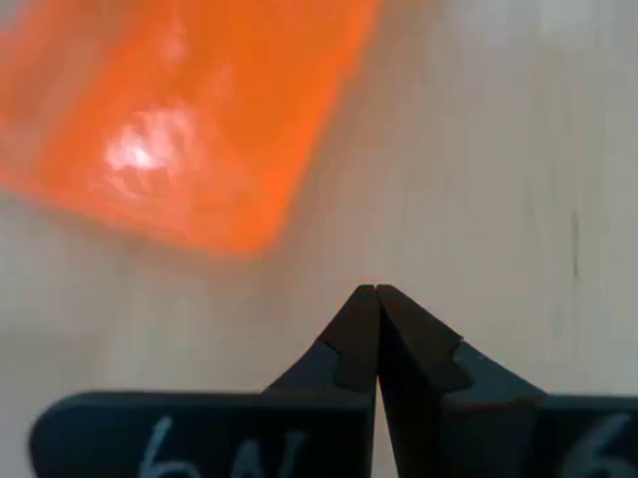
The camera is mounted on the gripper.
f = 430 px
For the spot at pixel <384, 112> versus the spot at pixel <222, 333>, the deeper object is the spot at pixel <384, 112>.
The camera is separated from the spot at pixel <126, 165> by 185 mm.
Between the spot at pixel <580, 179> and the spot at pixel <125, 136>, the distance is 191 mm.
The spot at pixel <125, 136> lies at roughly 191 mm from the camera.
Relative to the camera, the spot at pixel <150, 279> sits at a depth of 166 mm.
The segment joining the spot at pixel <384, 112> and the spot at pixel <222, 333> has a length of 113 mm.
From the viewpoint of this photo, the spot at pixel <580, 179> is 170 mm away.
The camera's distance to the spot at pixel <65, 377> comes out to 153 mm.
